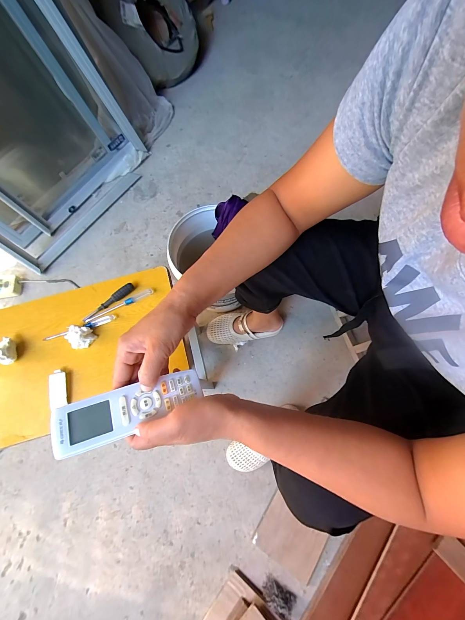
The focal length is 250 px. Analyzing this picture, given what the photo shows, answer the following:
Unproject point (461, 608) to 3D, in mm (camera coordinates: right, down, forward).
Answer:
(561, 731, 601)

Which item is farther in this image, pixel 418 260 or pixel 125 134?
pixel 125 134

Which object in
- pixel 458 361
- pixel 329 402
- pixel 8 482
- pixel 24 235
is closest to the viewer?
pixel 458 361

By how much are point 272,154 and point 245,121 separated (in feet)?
0.797

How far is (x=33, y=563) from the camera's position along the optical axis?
26.54 inches

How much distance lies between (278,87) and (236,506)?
178.2 centimetres

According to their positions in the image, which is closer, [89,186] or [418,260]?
[418,260]

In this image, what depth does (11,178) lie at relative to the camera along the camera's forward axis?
122.4 centimetres

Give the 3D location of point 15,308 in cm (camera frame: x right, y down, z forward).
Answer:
(-38.6, -0.3, 43.7)

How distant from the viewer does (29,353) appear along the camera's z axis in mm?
414

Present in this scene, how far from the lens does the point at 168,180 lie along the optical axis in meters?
1.070

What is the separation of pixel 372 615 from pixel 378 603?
0.029m

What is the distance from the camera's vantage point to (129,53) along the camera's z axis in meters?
0.981

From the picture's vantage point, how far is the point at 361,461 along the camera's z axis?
0.802ft

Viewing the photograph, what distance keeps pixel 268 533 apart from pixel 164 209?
115.2 cm

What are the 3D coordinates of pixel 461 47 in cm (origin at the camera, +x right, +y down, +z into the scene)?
(13.2, -15.1, 14.1)

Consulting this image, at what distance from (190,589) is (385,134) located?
102.2cm

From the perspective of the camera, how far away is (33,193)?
1.298 m

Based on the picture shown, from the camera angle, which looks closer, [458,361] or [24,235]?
[458,361]

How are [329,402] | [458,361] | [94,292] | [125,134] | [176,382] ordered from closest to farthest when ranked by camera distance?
[458,361], [176,382], [329,402], [94,292], [125,134]

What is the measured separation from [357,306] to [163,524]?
2.576ft

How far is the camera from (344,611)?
61.1 cm

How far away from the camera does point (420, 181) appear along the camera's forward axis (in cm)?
19.5
